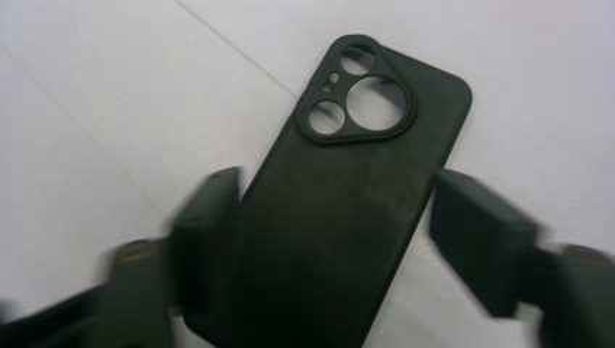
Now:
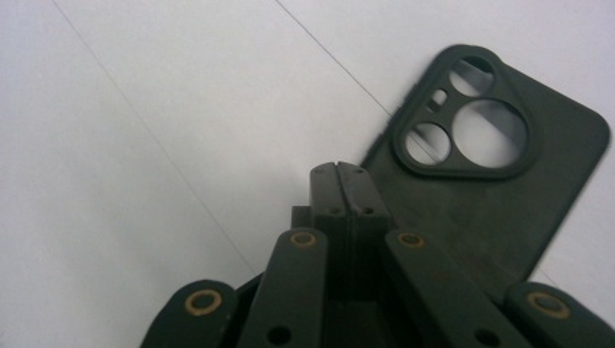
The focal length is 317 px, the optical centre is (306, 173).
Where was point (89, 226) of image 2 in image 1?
[39, 232]
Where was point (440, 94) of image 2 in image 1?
[334, 77]
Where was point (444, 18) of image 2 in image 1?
[337, 15]
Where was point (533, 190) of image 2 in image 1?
[415, 144]
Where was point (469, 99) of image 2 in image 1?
[357, 77]
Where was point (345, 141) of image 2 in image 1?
[263, 126]
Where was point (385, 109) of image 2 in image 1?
[293, 95]
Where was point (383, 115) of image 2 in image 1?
[292, 100]
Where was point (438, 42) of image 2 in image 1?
[333, 35]
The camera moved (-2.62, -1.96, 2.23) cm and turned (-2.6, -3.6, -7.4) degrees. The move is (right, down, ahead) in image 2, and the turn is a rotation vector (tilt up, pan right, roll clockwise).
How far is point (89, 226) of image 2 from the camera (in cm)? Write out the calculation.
Same point in image 1: (39, 232)
Lens distortion: small
Corrected for the turn = (39, 232) rotated by (2.6, 3.6, 7.4) degrees = (68, 183)
Shift in y = 183 - 226 = -43 px
Pixels from centre = 183 - 173 = 10 px
Depth = (focal length × move down - pixels from centre × move ahead) / shift = (317 × (-1.96) - 10 × 2.23) / (-43) = (-621.32 - 22.3) / (-43) = -643.62 / (-43) = 15.0 cm
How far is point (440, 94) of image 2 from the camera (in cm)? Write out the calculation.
Same point in image 1: (334, 77)
Lens distortion: small
Corrected for the turn = (334, 77) rotated by (2.6, 3.6, 7.4) degrees = (368, 66)
Shift in x = 368 - 440 = -72 px
Pixels from centre = 368 - 306 = 62 px
Depth = (focal length × move right - pixels from centre × move ahead) / shift = (317 × (-2.62) - 62 × 2.23) / (-72) = (-830.54 - 138.26) / (-72) = -968.8 / (-72) = 13.5 cm
